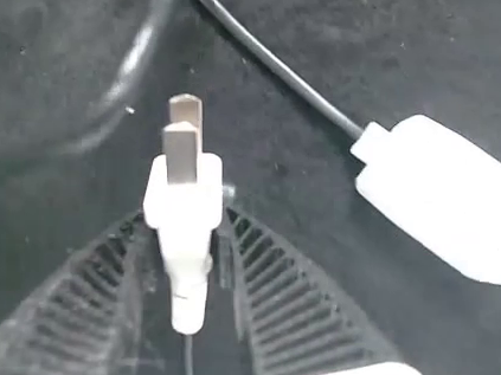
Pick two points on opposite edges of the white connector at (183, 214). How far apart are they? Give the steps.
Real size ~ 1.7 cm
Opposite edges: (145, 214), (222, 214)
Size in pixels = 222 - 145 = 77 px
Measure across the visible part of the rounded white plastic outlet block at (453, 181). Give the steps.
Real size ~ 3.1 cm
Opposite edges: (415, 238), (478, 147)
Size in pixels = sqrt((478 - 415)**2 + (238 - 147)**2) = 111 px
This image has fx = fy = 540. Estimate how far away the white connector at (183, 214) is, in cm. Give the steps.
Distance = focal length * real size / size in pixels = 540 * 1.7 / 77 = 11.9 cm
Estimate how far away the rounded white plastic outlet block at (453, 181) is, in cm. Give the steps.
Distance = focal length * real size / size in pixels = 540 * 3.1 / 111 = 15.1 cm
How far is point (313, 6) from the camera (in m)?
0.178
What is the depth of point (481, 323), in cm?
16.7
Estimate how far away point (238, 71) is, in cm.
17.5
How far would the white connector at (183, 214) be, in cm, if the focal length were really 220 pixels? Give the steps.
Distance = focal length * real size / size in pixels = 220 * 1.7 / 77 = 4.9 cm
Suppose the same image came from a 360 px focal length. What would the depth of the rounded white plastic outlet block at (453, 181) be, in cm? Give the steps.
Distance = focal length * real size / size in pixels = 360 * 3.1 / 111 = 10.1 cm
